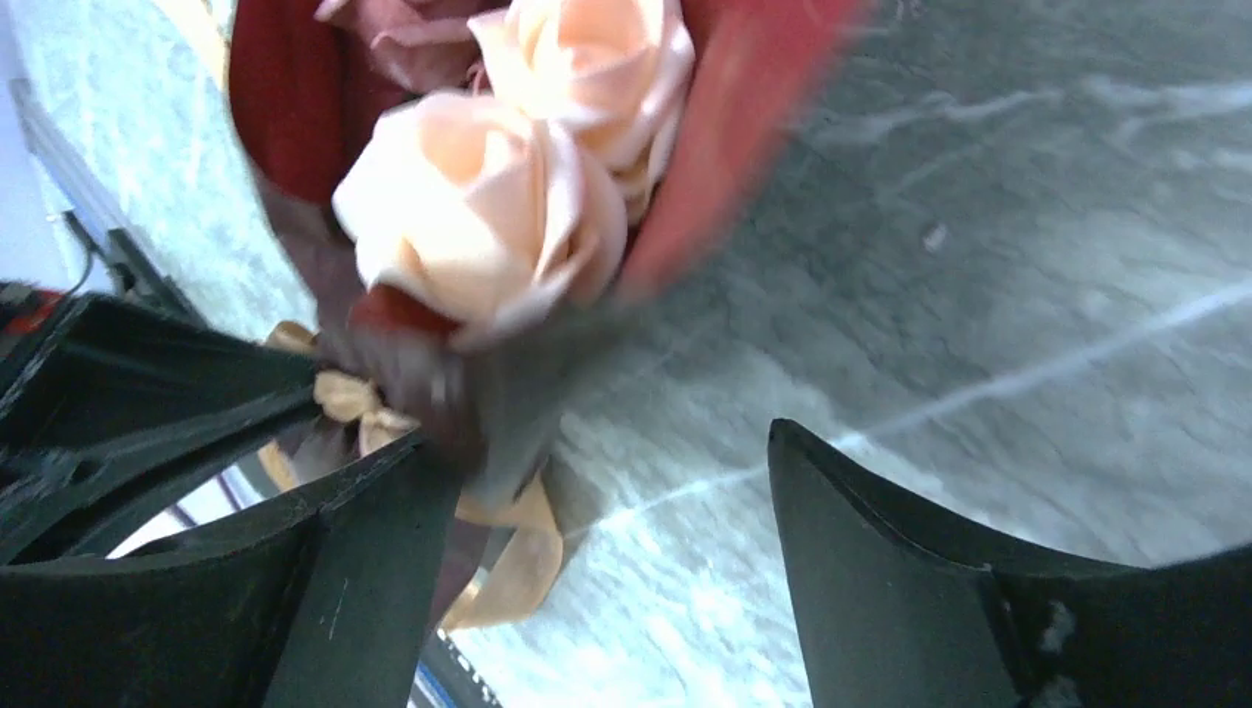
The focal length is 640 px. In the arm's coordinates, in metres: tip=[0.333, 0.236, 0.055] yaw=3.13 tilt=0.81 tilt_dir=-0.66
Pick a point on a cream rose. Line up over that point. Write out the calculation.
Cream rose: at (480, 210)
Spot straight below the gripper: (713, 372)
Offset right in the picture: about -0.014 m
Offset up in the picture: about 0.053 m
Picture right, in the arm's axes = (cos(yaw), sin(yaw)) = (cos(3.13), sin(3.13)) = (-1.000, 0.012)
Picture up, in the arm's axes = (-sin(yaw), cos(yaw)) = (-0.012, -1.000)
Move = offset right * picture right + offset up * picture up = -0.014 * (-1.000, 0.012) + 0.053 * (-0.012, -1.000) = (0.013, -0.053) m
New position = tip + move = (0.333, 0.236) + (0.013, -0.053) = (0.346, 0.183) m
Length of the move = sqrt(0.013^2 + (-0.053)^2) = 0.055 m
Lined up before the move (within 0.02 m)? 0.055 >= 0.02, so no
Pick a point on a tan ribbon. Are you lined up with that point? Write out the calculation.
Tan ribbon: at (502, 598)
Spot straight below the gripper: (713, 372)
Offset right in the picture: about -0.079 m
Offset up in the picture: about -0.117 m
Picture right, in the arm's axes = (cos(yaw), sin(yaw)) = (cos(3.13), sin(3.13)) = (-1.000, 0.012)
Picture up, in the arm's axes = (-sin(yaw), cos(yaw)) = (-0.012, -1.000)
Move = offset right * picture right + offset up * picture up = -0.079 * (-1.000, 0.012) + (-0.117) * (-0.012, -1.000) = (0.080, 0.116) m
New position = tip + move = (0.333, 0.236) + (0.080, 0.116) = (0.413, 0.352) m
Length of the move = sqrt(0.080^2 + 0.116^2) = 0.141 m
Lined up (within 0.02 m)? 0.141 >= 0.02, so no
